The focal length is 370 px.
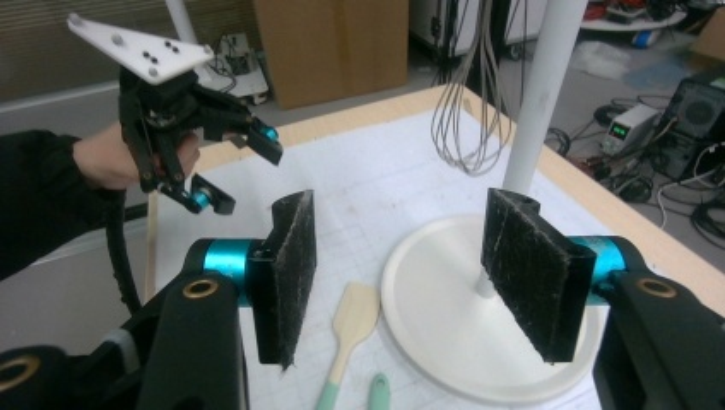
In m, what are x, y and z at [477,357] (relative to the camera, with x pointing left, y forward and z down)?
(-0.099, 0.319, 0.133)

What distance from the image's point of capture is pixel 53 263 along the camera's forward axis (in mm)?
1304

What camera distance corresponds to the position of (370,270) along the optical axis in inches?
16.00

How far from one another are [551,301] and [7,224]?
429mm

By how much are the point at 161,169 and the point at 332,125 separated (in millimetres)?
385

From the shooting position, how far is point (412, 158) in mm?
551

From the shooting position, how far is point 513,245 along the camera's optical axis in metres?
0.090

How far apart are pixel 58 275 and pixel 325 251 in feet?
4.313

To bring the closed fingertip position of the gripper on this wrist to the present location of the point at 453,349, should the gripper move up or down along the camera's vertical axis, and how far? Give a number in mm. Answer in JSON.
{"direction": "down", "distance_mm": 121}

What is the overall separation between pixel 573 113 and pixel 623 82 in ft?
1.557

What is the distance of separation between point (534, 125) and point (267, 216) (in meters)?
0.345

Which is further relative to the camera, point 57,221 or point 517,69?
point 517,69

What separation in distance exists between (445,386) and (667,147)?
1.573 metres

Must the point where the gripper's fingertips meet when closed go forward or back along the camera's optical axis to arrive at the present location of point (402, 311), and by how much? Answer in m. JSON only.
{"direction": "forward", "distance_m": 0.245}

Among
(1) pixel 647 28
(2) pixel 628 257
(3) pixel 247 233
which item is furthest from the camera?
(1) pixel 647 28

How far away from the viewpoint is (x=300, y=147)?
59.0 centimetres

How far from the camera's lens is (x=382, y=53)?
1.957m

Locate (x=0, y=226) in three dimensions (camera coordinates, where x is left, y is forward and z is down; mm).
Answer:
(315, 322, 19)

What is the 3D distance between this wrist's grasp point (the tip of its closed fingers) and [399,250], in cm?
30.4

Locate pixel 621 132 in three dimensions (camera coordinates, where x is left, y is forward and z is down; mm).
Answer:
(-1019, 1454, -283)

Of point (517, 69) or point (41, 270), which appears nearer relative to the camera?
point (41, 270)

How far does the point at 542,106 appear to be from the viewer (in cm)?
22.0

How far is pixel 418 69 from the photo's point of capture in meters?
2.267

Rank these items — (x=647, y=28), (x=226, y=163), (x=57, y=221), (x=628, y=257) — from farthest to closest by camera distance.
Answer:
(x=647, y=28) → (x=226, y=163) → (x=57, y=221) → (x=628, y=257)

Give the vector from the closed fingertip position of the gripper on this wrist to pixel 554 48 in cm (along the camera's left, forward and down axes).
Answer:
(-9.5, 8.7, -9.1)

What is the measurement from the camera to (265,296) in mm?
72

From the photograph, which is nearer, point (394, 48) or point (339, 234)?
point (339, 234)
